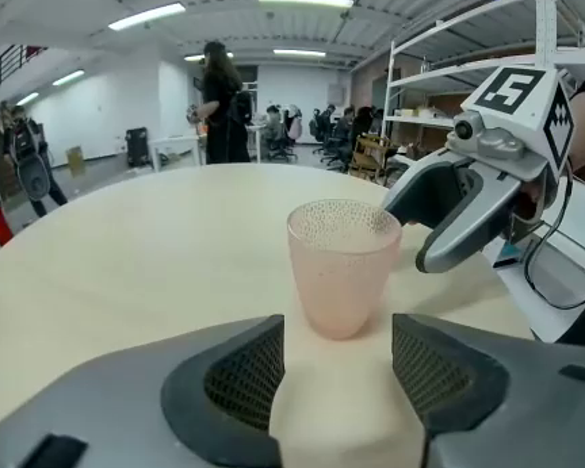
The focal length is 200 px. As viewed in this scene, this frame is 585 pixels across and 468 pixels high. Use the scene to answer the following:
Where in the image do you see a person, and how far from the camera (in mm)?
[220, 100], 1494 mm

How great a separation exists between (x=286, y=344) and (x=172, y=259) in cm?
20.6

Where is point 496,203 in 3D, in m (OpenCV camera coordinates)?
(0.139, -0.019, 0.097)

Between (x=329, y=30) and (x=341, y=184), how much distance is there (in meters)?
4.977

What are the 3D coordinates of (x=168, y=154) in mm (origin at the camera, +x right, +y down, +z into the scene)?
(-3122, -1849, 4667)

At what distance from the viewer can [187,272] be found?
25.9 cm

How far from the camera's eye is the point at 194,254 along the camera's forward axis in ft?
0.958

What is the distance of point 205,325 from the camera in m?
0.193

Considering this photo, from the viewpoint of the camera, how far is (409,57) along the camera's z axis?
1843mm

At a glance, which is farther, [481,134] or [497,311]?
[497,311]

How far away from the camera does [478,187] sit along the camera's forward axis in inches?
4.40

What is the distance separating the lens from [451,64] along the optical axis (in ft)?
4.769

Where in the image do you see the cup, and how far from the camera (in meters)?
(341, 268), 0.117 meters

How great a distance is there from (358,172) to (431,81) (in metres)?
1.474

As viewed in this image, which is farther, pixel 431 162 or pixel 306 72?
pixel 306 72

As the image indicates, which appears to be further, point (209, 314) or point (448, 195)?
point (209, 314)

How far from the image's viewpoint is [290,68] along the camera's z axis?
499.2 cm

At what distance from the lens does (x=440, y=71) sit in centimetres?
106.2

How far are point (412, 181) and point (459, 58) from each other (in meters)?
2.748
